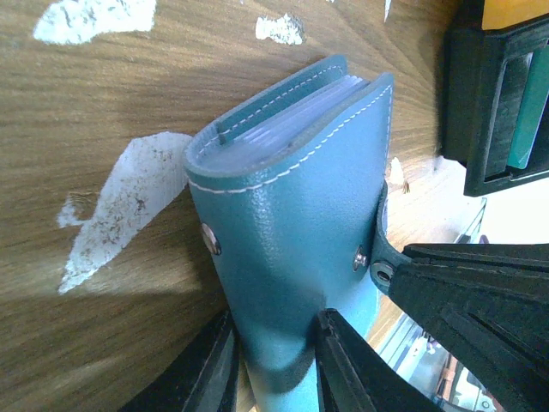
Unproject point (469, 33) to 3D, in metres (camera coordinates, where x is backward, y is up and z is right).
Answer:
(-0.177, 0.094, 0.105)

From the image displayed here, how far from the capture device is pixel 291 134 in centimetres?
6.8

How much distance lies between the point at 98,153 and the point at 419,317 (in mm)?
97

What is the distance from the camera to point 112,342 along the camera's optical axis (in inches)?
2.70

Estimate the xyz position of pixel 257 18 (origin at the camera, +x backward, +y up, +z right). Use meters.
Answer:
(-0.079, 0.045, -0.004)

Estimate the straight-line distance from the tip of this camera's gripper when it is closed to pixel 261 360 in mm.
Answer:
16

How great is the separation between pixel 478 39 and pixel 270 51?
0.482 ft

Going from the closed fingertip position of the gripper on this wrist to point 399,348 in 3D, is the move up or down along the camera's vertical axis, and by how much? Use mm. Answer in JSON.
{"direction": "down", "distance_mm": 95}

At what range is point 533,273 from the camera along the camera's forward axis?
0.086 metres

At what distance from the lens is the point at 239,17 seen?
0.074 metres

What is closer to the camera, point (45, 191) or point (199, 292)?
point (45, 191)

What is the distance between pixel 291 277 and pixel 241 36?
5.5cm

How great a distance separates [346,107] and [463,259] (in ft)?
0.191

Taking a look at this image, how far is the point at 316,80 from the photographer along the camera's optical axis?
0.306ft

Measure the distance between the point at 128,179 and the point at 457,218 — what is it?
1.413ft

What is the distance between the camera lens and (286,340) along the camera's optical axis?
7.8cm

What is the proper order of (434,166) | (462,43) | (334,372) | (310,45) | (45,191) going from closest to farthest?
(45,191)
(334,372)
(310,45)
(462,43)
(434,166)

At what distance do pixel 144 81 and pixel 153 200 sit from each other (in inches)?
0.89

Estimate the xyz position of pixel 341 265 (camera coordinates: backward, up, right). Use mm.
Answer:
(-92, -15, 19)

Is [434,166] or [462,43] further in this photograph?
[434,166]

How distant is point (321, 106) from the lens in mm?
79

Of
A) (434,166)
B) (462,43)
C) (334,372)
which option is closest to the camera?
(334,372)

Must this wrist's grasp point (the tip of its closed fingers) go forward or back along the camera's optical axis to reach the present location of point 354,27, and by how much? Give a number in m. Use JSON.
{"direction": "forward", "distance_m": 0.019}

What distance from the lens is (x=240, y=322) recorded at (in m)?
0.074

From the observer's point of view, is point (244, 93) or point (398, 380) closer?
point (398, 380)

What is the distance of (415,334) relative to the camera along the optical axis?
35.5cm

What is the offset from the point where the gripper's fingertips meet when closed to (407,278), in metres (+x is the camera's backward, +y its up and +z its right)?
(-0.003, 0.014, 0.038)
